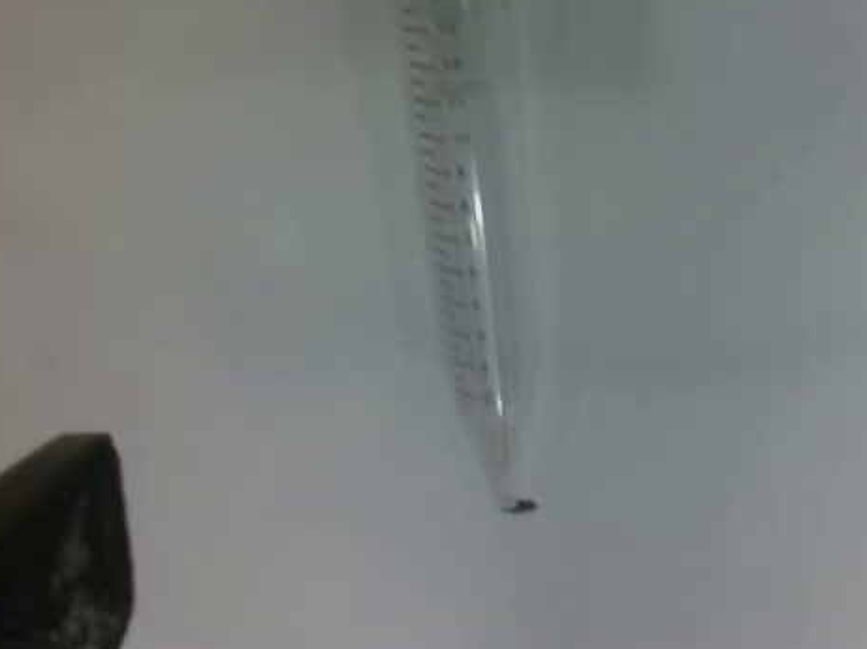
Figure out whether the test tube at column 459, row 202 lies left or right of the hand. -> left
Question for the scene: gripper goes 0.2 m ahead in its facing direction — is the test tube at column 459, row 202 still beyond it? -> no
